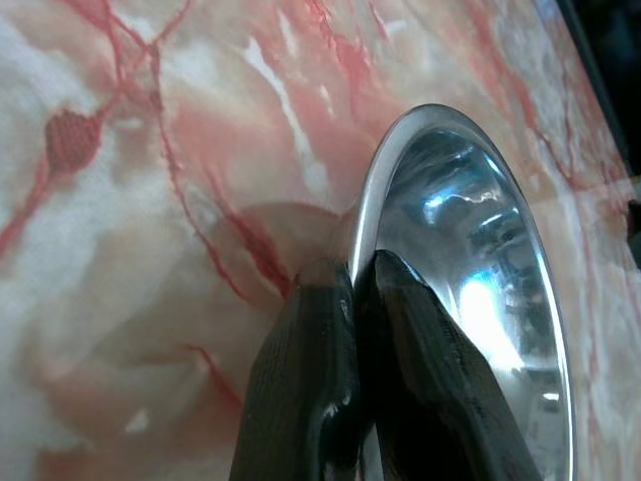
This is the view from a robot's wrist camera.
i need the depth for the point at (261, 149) 167 millimeters from the camera.
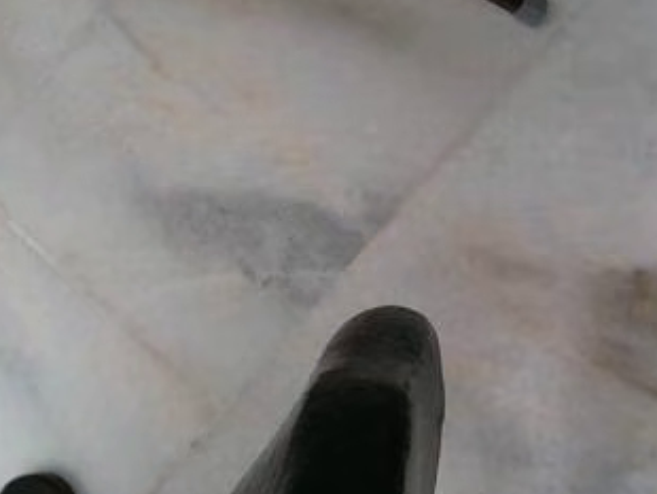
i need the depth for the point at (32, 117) 779 millimeters from the camera.
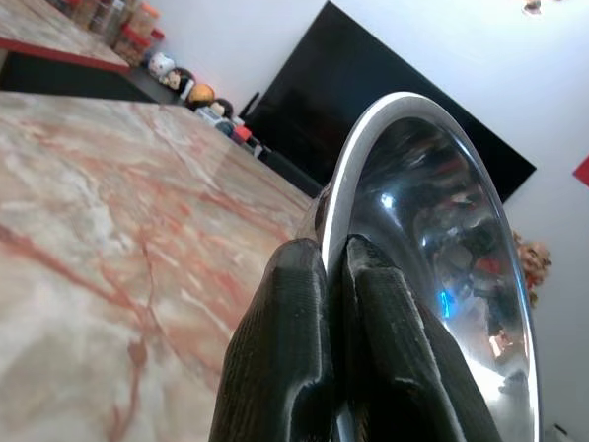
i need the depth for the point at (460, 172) 189 millimeters from the camera.
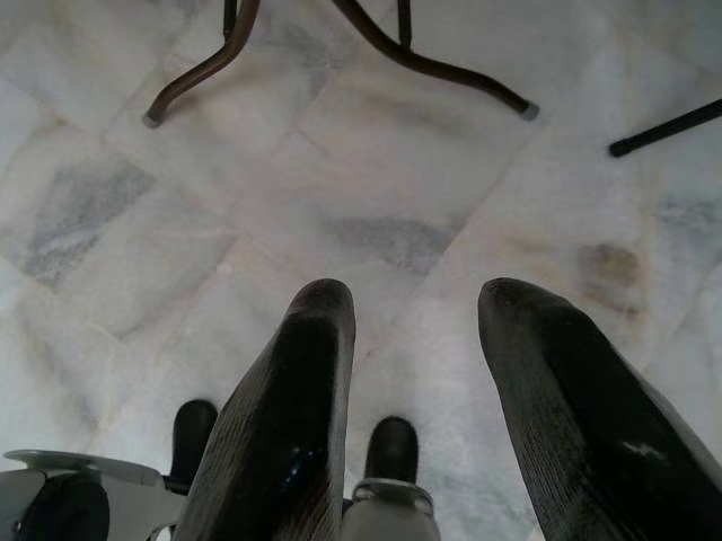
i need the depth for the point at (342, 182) 718 millimeters from the camera.
